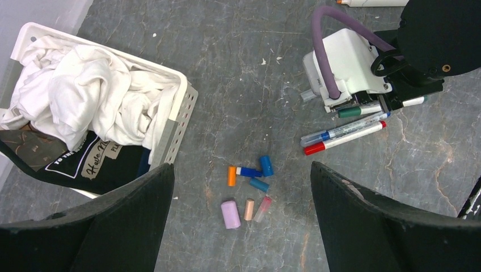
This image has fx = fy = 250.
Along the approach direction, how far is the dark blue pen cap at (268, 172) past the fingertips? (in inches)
The dark blue pen cap at (268, 172): 5 inches.
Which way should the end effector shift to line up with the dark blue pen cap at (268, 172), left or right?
Going by the photo, right.
